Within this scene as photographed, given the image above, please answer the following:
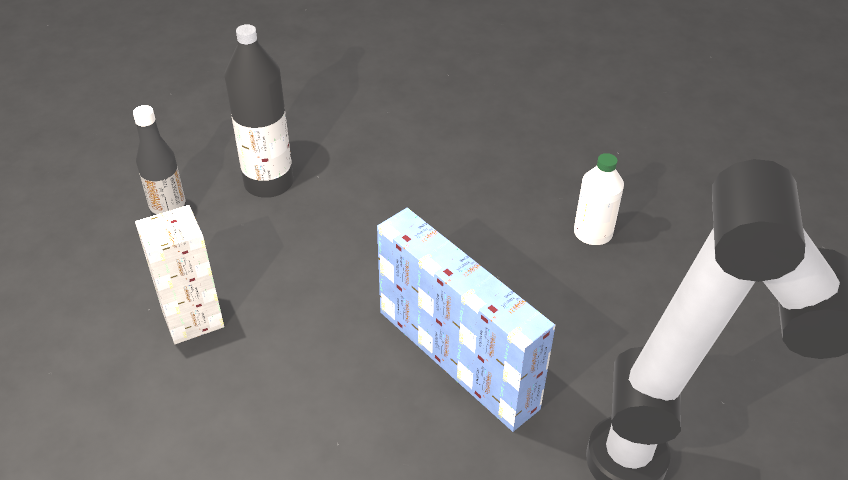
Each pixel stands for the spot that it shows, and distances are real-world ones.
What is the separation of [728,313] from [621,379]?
0.654 feet

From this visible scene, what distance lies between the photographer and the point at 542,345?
1178mm

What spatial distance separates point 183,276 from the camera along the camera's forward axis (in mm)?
1296

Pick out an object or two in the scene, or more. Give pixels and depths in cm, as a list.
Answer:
- box (464,318): 122.7 cm

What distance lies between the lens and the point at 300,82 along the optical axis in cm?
183.8

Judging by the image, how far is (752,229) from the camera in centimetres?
85.9

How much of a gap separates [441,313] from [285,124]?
0.471 metres

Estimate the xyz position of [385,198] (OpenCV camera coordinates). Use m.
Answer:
(-0.067, -0.072, 1.607)

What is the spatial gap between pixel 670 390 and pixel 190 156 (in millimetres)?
990

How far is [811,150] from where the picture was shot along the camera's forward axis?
1707mm

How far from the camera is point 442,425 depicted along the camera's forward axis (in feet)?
4.225

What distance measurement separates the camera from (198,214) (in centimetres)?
157.5

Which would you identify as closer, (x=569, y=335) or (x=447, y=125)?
(x=569, y=335)

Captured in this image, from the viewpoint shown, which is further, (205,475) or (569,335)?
(569,335)

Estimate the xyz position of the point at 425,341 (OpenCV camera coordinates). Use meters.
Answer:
(0.002, 0.149, 1.354)

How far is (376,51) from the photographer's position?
6.284 feet

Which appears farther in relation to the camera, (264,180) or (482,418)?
(264,180)

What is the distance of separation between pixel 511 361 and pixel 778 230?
42.9 centimetres
